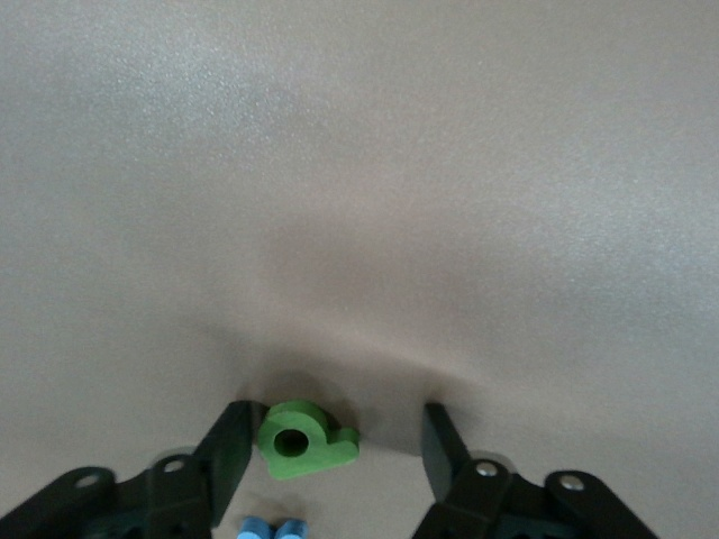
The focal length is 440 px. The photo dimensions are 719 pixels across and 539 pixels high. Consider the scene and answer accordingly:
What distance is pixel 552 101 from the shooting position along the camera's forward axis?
5.00 inches

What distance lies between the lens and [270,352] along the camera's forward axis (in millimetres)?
148

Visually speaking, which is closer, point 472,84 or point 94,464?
point 472,84

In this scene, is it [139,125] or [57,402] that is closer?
[139,125]

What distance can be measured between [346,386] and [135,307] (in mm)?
77

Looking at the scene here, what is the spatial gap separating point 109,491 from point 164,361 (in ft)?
0.174

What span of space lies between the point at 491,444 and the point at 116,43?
0.177 m

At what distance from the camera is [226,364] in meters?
0.150

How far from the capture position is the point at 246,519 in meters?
0.161

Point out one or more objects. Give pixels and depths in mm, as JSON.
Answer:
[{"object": "small green letter", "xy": [298, 441], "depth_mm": 153}]

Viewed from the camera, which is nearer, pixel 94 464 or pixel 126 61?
pixel 126 61

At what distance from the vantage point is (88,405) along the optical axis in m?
0.156

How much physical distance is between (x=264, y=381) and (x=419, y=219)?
0.249 feet

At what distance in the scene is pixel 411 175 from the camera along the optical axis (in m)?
0.134

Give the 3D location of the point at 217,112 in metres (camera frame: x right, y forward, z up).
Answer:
(-0.045, 0.133, 0.050)

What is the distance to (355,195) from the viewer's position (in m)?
0.136

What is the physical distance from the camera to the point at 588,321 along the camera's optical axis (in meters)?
0.140

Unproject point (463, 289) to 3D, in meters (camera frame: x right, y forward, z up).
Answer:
(0.032, 0.140, -0.005)
